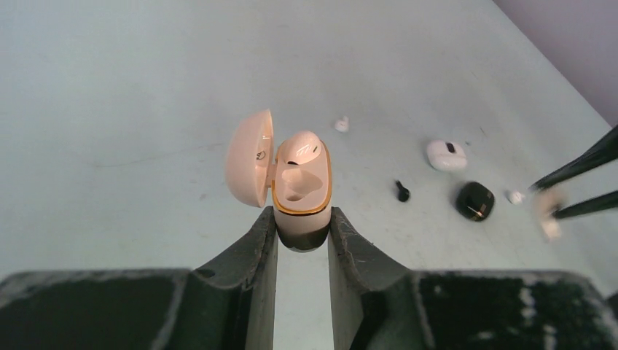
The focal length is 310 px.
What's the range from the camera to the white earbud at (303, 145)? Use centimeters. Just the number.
12.5
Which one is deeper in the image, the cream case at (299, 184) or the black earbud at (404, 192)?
black earbud
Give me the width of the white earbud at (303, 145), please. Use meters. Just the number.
0.012
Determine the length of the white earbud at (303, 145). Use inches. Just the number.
0.7
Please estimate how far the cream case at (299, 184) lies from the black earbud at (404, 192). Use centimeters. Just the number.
28.8
